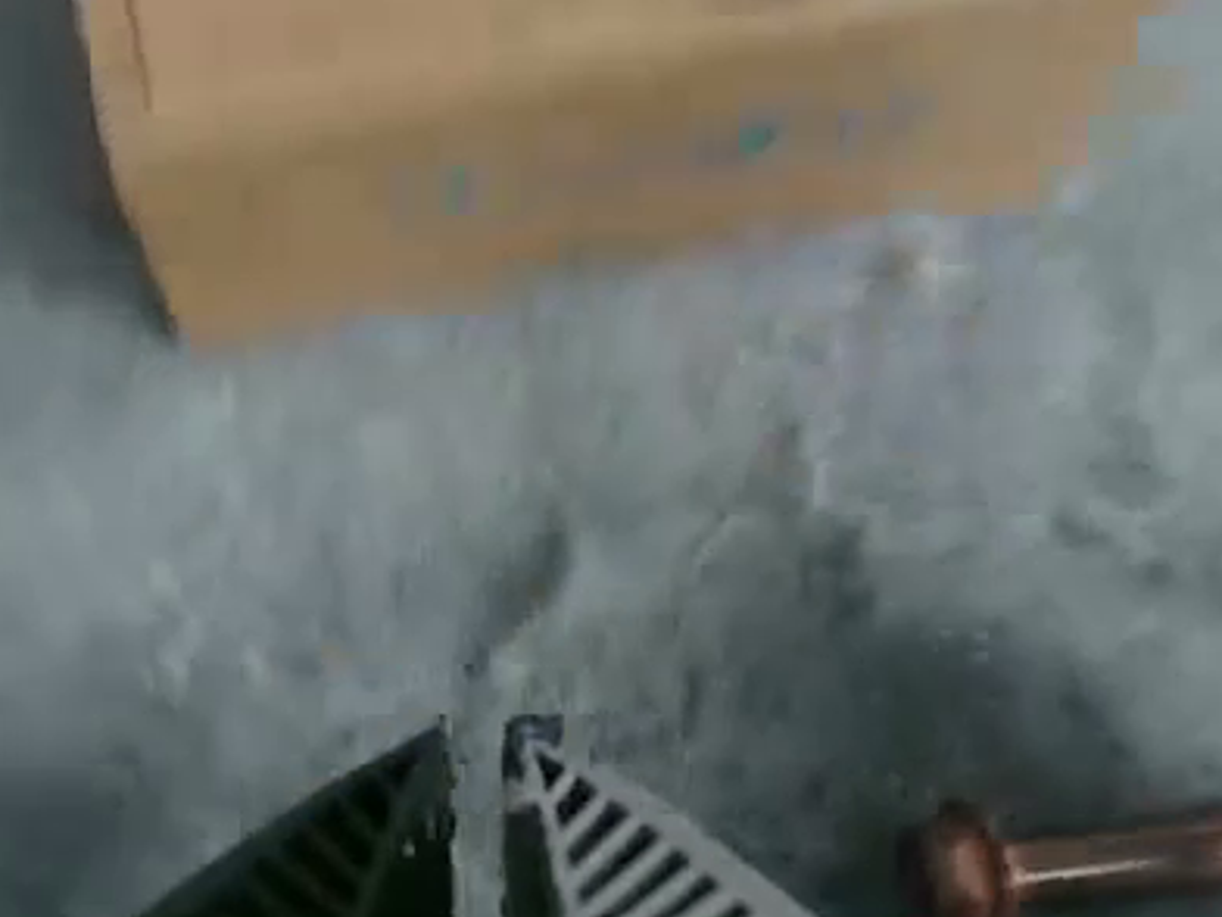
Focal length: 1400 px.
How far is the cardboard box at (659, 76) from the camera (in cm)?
20.1
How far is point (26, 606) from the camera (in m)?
0.211
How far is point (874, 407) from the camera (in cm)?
22.7
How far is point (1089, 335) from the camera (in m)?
0.233
